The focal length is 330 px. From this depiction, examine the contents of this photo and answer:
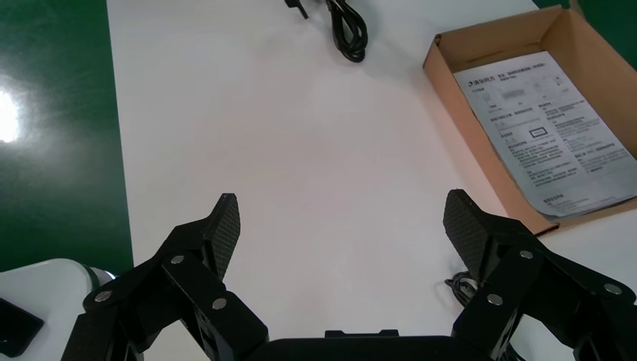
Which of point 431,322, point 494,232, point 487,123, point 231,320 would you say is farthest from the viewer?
point 487,123

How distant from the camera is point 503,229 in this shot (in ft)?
0.374

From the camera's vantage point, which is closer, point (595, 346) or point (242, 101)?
point (595, 346)

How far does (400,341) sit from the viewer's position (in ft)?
0.221

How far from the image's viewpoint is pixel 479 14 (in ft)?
1.524

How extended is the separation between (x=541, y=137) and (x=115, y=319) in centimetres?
42.8

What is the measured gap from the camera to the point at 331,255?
31.0 centimetres

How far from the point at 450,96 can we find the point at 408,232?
16.2cm

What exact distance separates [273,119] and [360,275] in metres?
0.193

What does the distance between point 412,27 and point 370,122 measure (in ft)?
0.576

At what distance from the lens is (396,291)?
29.9cm

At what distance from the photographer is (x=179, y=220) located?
1.036 feet

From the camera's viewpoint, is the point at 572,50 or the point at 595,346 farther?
the point at 572,50

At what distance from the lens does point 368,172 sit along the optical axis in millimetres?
347

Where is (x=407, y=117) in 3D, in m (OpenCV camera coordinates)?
(0.101, -0.077, 0.379)

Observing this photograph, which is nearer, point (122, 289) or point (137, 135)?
point (122, 289)

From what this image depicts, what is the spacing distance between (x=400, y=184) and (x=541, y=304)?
0.813 feet

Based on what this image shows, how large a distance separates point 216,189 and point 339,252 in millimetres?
137

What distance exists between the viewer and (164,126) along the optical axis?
35.9cm

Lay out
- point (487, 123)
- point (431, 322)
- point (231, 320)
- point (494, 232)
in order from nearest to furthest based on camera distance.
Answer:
1. point (231, 320)
2. point (494, 232)
3. point (431, 322)
4. point (487, 123)

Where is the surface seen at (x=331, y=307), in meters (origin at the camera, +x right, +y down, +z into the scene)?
(0.010, 0.110, 0.290)

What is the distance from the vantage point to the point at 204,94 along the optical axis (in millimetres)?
381

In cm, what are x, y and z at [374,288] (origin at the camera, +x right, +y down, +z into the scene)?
(4.9, 9.5, 30.0)
